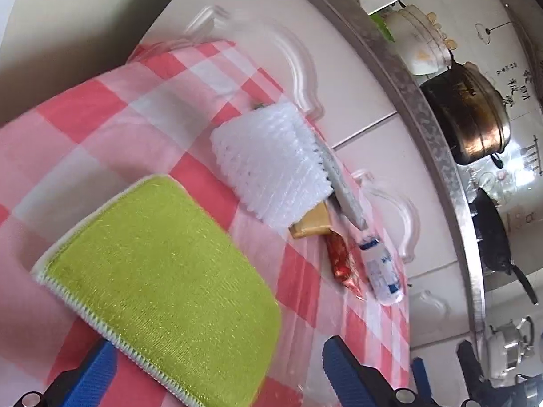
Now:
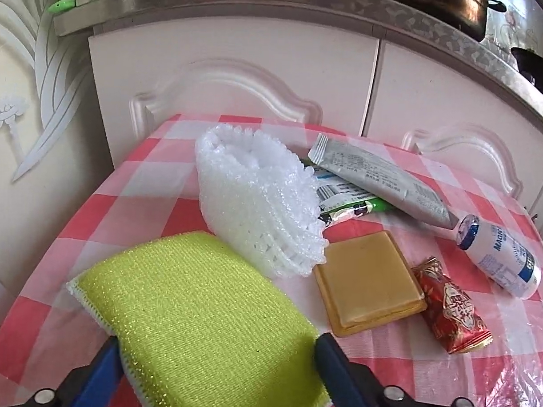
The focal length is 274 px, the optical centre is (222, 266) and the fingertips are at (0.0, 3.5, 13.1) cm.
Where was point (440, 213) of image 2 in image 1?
[360, 218]
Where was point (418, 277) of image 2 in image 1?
[338, 236]
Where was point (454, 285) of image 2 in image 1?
[352, 256]
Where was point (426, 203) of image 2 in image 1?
[356, 208]
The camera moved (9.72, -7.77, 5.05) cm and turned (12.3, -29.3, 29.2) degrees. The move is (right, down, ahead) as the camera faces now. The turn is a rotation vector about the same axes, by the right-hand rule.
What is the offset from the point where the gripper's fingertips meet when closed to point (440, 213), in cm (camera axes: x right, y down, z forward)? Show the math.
Same point in image 1: (360, 218)
Lens distortion: too large to triangulate
Estimated depth ≈ 16.8 cm
Right of the camera ≈ 17.7 cm
Down from the camera ≈ -4.3 cm
Offset = (right, down, depth) − fingertips = (17.7, -4.3, 16.8) − (0.0, 3.5, 13.1) = (17.7, -7.8, 3.7) cm
Would the fingertips close on that exact spot? no
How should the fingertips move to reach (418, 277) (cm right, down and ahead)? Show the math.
Same point in image 1: (338, 236)
Lens distortion: too large to triangulate
Estimated depth ≈ 14.2 cm
Right of the camera ≈ 12.5 cm
Down from the camera ≈ 0.7 cm
Offset = (right, down, depth) − fingertips = (12.5, 0.7, 14.2) − (0.0, 3.5, 13.1) = (12.5, -2.8, 1.1) cm
Would the fingertips close on that exact spot? no
